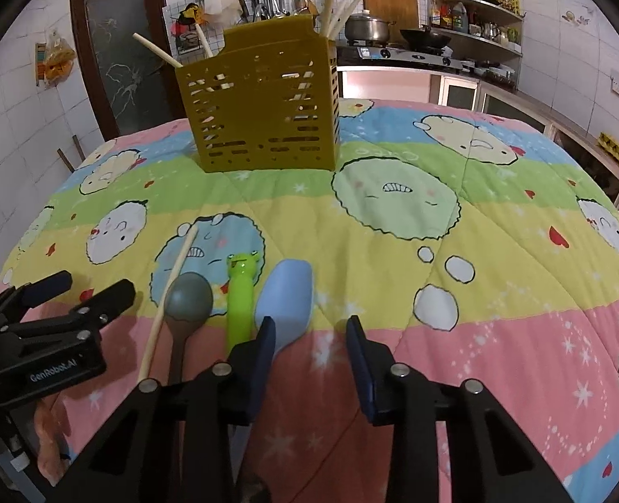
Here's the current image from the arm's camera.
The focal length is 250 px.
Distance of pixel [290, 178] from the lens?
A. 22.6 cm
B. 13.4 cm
A.

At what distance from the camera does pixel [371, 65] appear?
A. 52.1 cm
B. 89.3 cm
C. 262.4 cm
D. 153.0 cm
B.

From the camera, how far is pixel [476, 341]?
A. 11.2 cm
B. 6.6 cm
A.

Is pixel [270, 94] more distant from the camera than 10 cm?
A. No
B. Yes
B.

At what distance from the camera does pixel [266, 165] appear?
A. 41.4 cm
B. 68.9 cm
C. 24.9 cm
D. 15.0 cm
C.

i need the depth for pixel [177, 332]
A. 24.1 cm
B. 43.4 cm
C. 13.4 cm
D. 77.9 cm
C.

